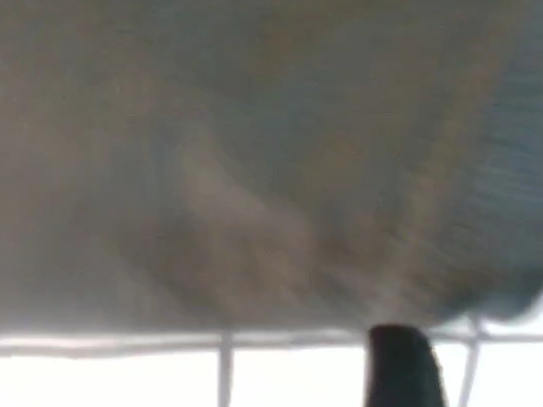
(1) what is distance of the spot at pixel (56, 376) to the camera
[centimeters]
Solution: 16.0 cm
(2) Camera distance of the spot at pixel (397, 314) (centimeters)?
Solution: 16.0 cm
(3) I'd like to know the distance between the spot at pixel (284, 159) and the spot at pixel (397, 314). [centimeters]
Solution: 3.7 cm
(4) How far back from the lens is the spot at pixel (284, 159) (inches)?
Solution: 5.6 in
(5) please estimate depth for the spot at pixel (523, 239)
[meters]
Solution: 0.154 m
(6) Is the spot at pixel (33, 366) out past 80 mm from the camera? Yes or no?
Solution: Yes
